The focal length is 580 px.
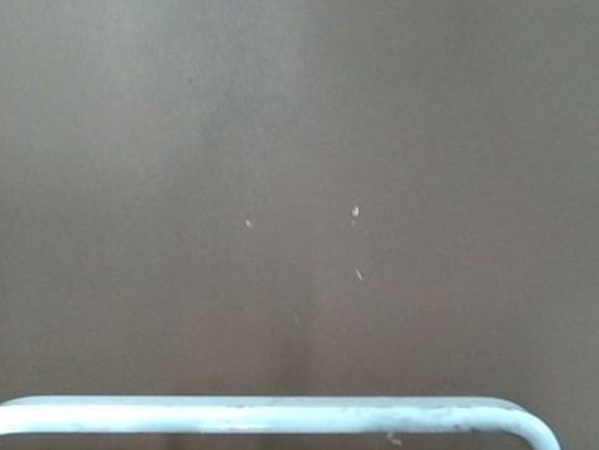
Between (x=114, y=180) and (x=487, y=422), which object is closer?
(x=487, y=422)

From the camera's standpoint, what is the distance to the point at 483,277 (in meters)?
0.300

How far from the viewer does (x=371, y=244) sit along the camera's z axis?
0.301 meters

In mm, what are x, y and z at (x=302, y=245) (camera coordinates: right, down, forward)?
(2, 11, 302)

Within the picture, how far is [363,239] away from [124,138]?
0.433 ft

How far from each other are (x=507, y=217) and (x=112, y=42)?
219 millimetres

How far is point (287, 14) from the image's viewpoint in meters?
0.300

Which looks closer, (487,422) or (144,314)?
(487,422)

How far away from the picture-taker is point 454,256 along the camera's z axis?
300 millimetres

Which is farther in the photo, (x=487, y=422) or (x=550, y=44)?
(x=550, y=44)

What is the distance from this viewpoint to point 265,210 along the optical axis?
302mm

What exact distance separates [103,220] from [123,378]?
83 mm

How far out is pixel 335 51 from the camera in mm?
300

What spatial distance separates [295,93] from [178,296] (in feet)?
0.394

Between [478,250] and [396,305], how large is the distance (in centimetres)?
5.2

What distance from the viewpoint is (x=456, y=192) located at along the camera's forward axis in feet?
0.984

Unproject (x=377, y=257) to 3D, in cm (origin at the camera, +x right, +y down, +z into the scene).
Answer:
(4.1, 1.8, 30.1)

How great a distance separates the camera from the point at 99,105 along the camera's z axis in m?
0.302

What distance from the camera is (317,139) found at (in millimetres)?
301

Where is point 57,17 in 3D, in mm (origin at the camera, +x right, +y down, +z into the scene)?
(-119, -102, 302)
